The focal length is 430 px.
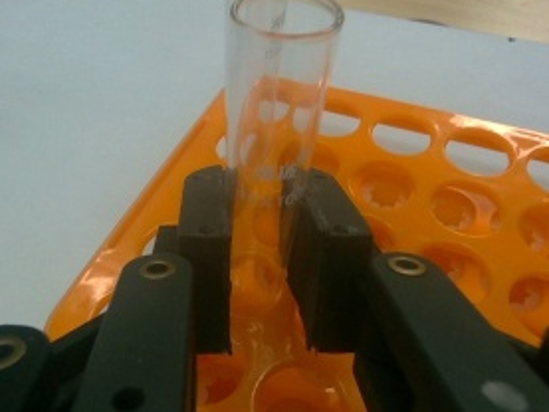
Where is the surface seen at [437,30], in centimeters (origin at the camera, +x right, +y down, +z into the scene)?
(9.6, -10.5, 27.0)

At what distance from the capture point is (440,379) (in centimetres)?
5.3

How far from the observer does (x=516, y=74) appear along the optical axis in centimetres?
24.2

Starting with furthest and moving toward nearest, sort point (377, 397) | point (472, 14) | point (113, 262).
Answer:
point (472, 14) → point (113, 262) → point (377, 397)

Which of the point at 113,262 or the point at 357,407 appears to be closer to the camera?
the point at 357,407

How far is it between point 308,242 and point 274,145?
0.021 meters

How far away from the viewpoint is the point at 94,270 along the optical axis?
0.366 ft

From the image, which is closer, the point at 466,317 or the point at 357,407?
the point at 466,317

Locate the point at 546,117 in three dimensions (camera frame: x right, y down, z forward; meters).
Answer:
(0.128, -0.042, 0.220)

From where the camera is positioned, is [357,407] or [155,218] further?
[155,218]

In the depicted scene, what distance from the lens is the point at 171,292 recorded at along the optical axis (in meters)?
0.066

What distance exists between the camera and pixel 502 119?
0.219 m

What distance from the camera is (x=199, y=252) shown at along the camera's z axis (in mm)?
76

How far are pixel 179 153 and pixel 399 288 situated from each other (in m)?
0.090

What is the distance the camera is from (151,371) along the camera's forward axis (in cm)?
5.1

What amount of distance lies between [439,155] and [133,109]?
6.26 inches

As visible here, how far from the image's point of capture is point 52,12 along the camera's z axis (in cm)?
29.4

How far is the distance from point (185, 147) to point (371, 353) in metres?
0.091

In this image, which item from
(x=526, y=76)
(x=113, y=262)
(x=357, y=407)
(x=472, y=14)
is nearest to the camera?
(x=357, y=407)

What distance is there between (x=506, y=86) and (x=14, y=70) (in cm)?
28.2

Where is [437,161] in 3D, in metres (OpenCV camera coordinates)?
(0.048, -0.013, 0.135)

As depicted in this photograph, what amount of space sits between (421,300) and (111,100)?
0.213 m

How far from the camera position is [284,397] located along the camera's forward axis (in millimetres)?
94
